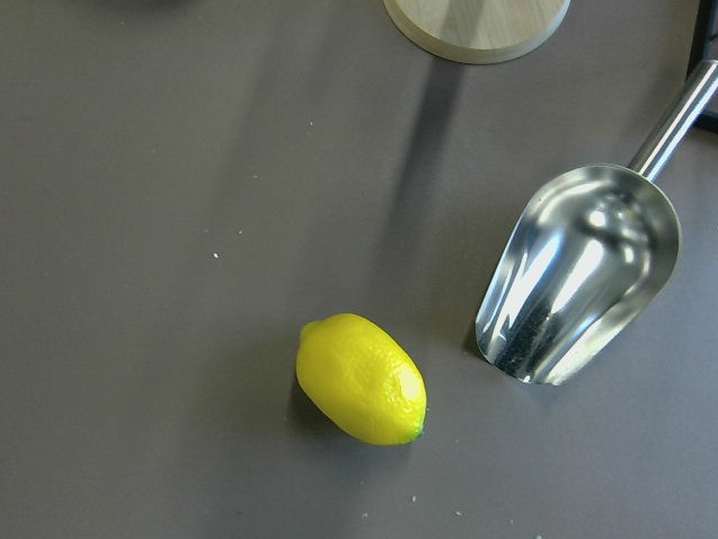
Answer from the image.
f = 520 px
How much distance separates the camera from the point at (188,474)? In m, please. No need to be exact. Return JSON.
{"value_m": 0.34}
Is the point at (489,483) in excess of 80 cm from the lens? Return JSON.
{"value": false}
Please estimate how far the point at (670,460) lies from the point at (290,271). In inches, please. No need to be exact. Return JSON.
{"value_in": 11}
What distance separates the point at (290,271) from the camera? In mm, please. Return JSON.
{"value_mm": 366}
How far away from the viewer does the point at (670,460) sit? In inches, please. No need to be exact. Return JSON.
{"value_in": 13}
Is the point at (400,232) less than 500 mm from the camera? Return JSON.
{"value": true}
